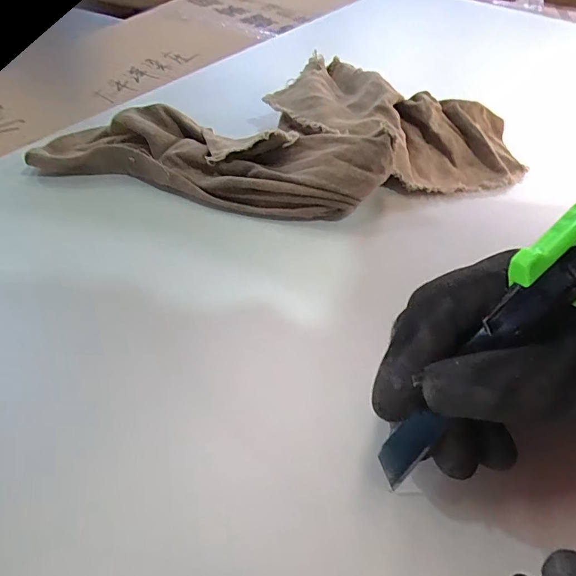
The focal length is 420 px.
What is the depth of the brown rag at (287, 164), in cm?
33.1
